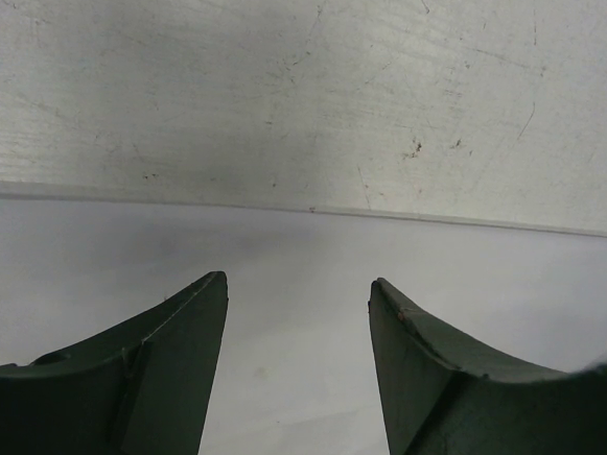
So how far away from us is the point at (527,261) in this picture?
Options: 26.6 inches | 10.7 inches | 16.8 inches
10.7 inches
Work out how far the point at (457,60) is from the camera's viewpoint.
Options: 10.2 inches | 7.2 inches
7.2 inches
dist the point at (260,137) to the point at (425,122)?
Options: 3.2 inches | 7.7 inches | 4.9 inches | 11.9 inches
3.2 inches
How far does the point at (273,356) sit from the point at (457,60)?
Options: 11.1 inches | 6.7 inches
6.7 inches
What is the depth value of the point at (395,98)?
Options: 7.1 inches | 3.9 inches
7.1 inches
